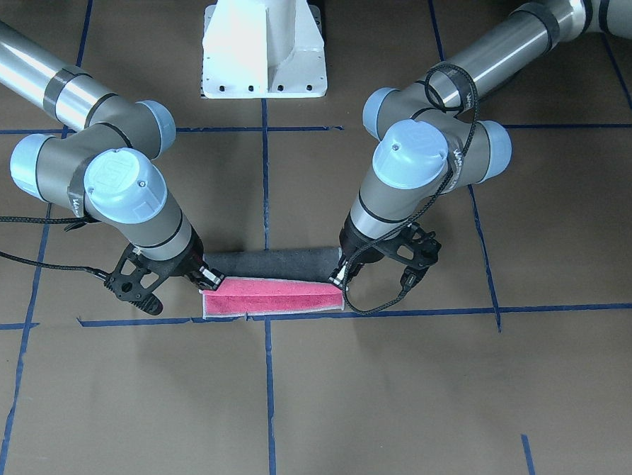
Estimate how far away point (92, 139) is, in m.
0.592
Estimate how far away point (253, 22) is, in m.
0.941
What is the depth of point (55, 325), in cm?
81.2
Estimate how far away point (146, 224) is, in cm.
55.6
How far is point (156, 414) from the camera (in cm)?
76.4
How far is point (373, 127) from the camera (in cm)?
72.7
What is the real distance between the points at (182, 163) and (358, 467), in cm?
63.2
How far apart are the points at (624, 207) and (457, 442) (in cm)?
58.6
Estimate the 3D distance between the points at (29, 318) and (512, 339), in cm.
81.8
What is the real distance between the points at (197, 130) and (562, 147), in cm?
75.1
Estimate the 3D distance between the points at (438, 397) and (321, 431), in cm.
19.7
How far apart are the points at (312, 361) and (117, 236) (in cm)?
41.5
